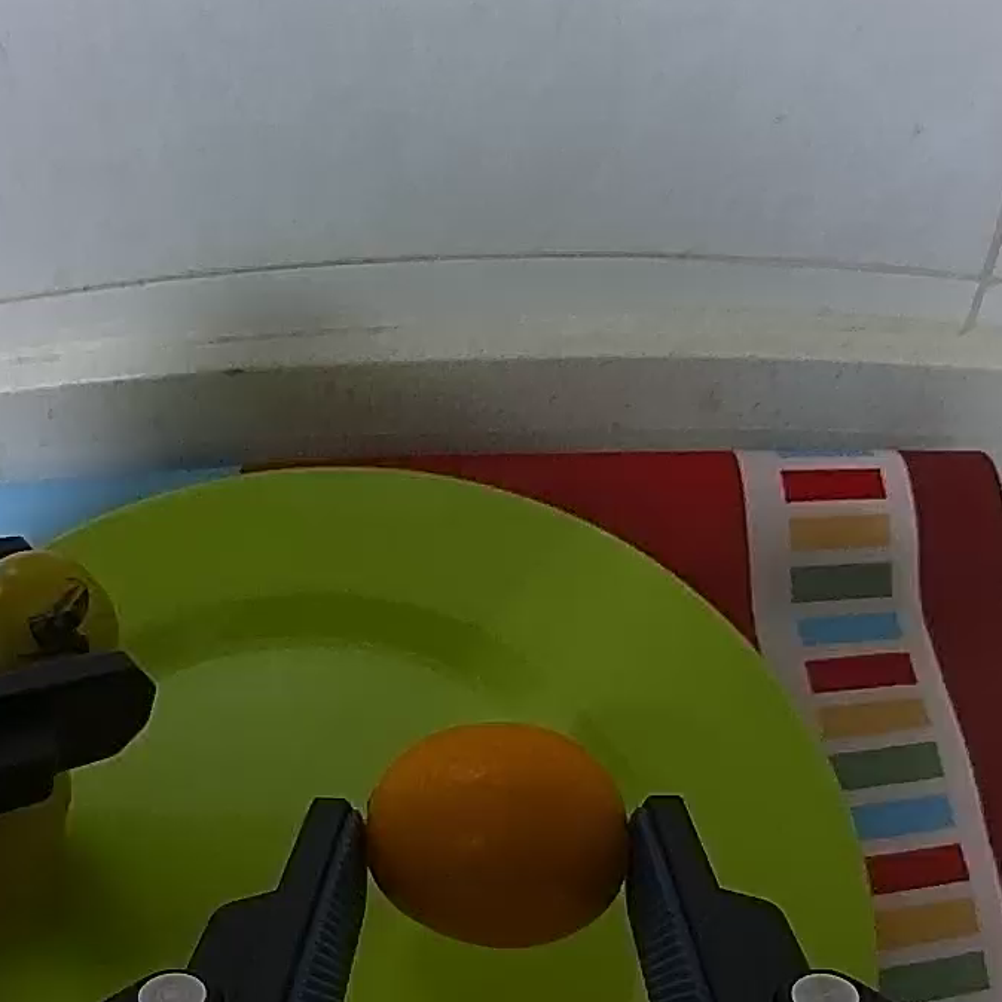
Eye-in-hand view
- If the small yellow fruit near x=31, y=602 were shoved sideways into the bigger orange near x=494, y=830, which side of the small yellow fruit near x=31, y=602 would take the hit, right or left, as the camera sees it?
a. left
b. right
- b
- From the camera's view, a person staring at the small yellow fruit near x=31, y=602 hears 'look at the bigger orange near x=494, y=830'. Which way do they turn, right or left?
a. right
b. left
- a
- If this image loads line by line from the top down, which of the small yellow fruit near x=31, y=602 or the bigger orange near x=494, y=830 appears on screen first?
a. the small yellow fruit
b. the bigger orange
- a
